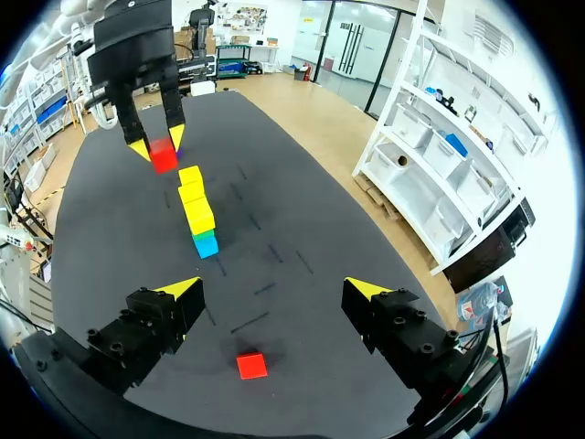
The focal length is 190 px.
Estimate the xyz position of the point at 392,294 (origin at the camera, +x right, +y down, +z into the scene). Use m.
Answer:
(0.050, 0.037, 0.070)

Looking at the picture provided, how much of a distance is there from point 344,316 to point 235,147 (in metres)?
0.42

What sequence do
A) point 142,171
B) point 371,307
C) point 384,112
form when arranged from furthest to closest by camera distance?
point 384,112, point 142,171, point 371,307

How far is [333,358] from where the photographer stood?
0.21 meters

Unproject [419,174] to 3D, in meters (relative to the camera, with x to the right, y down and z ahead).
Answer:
(1.283, -0.362, 1.427)

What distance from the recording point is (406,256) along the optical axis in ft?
3.96

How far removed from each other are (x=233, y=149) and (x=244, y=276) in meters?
0.30

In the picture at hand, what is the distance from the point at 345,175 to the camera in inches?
64.53

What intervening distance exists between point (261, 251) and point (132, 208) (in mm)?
269

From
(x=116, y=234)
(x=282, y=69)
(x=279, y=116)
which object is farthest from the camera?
(x=282, y=69)

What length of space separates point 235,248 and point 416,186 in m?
1.79

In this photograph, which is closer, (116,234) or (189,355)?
(189,355)

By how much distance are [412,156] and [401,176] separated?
1.533ft

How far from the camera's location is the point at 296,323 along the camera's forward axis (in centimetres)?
23.6

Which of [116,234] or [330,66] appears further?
[330,66]

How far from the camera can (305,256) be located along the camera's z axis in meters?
0.30

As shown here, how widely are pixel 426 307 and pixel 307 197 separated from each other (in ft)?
1.11

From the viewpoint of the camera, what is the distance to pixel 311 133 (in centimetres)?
196.5

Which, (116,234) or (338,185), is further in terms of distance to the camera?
(338,185)

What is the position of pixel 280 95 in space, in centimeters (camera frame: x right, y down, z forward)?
(-0.1, -176.4, 251.4)

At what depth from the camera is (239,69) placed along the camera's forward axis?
2.71 metres

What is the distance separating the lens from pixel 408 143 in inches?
42.52

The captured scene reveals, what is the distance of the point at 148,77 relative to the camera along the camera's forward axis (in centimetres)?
12.2
